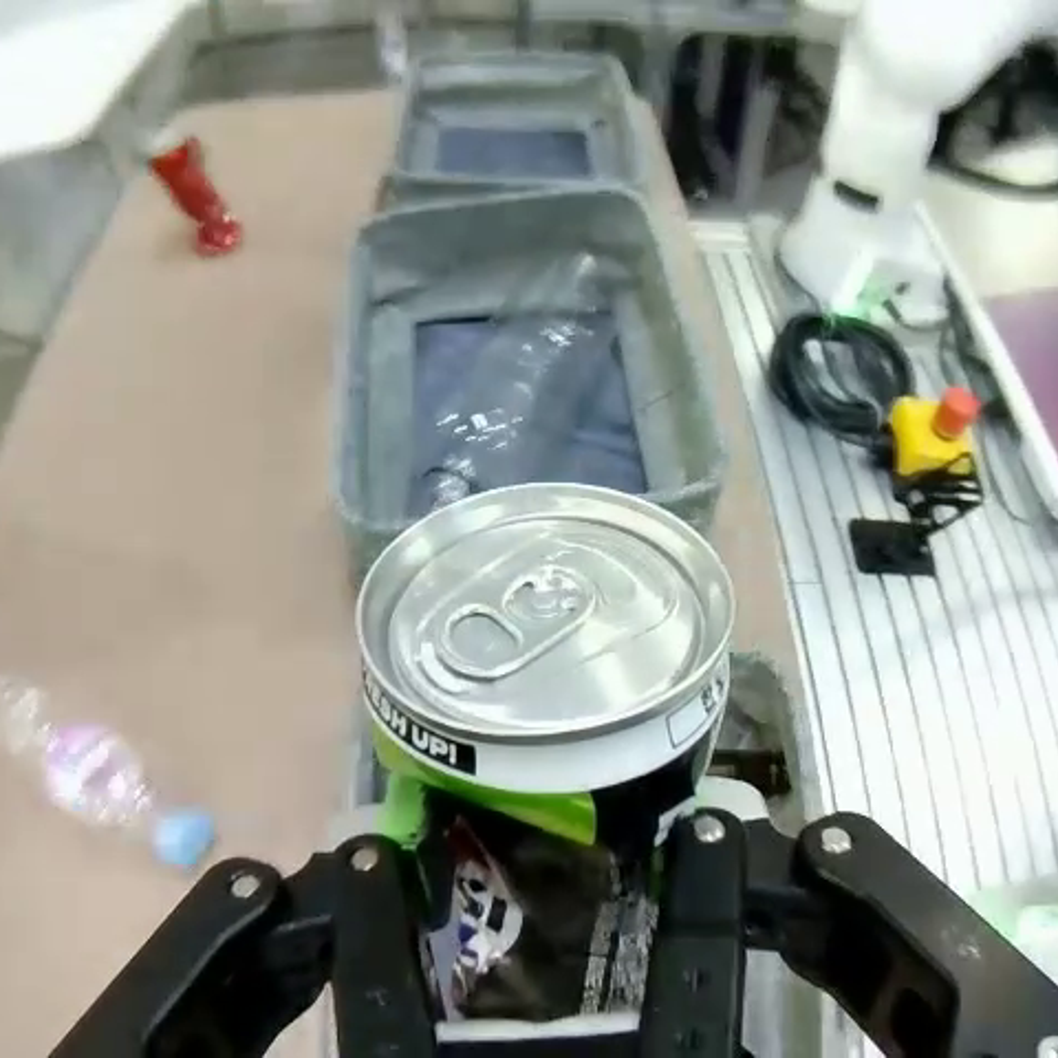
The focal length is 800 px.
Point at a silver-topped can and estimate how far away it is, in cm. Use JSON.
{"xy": [547, 649], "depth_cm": 11.0}
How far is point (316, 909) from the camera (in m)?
0.099
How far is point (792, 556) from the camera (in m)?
0.671
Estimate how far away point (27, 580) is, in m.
0.492
